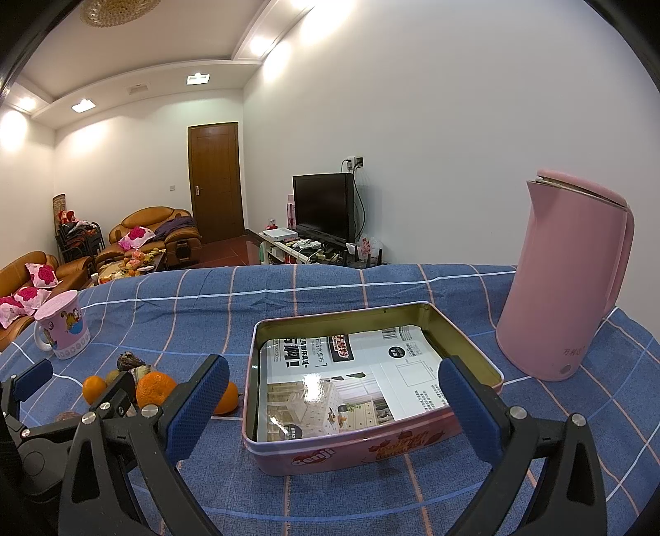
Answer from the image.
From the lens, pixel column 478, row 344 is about 275 mm away.
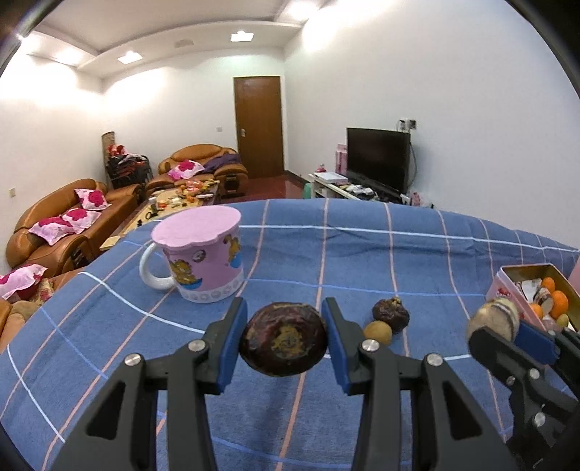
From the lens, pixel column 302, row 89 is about 2831 mm away.
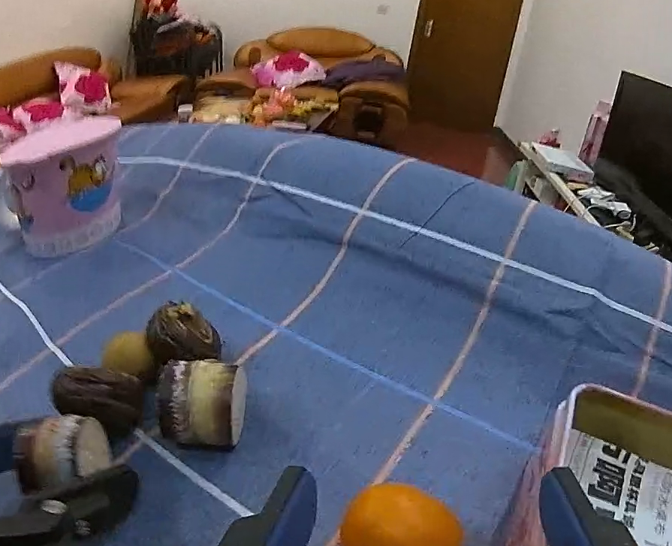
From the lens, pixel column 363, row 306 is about 252 mm away.
